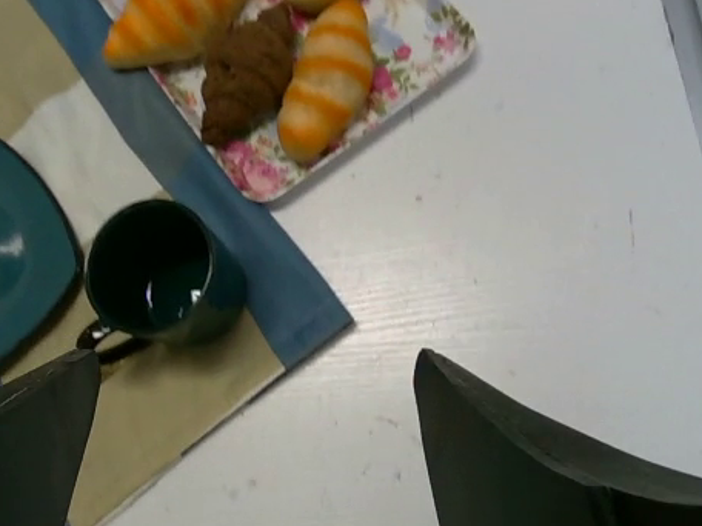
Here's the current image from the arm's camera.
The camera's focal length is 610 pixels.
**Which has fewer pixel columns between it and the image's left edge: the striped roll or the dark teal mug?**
the dark teal mug

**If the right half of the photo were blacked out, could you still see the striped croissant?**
yes

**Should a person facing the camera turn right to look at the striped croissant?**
yes

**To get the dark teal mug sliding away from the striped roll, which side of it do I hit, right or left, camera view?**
right

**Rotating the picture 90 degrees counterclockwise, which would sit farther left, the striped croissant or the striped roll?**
the striped croissant

